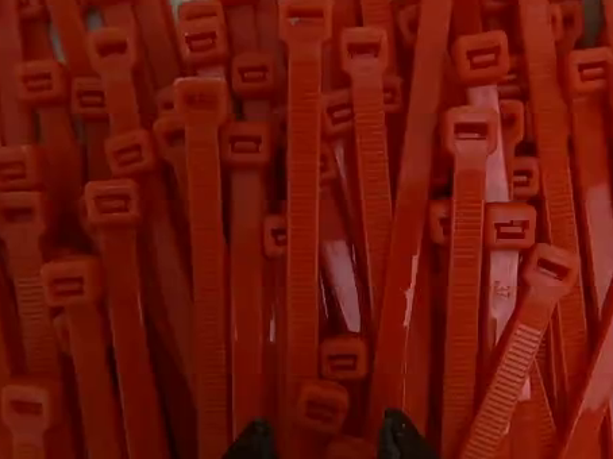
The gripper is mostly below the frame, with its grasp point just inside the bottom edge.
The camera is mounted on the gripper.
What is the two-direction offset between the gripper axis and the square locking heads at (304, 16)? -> Shift it 0.4 centimetres left and 6.9 centimetres up.
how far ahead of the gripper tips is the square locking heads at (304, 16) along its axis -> 3.5 centimetres more.
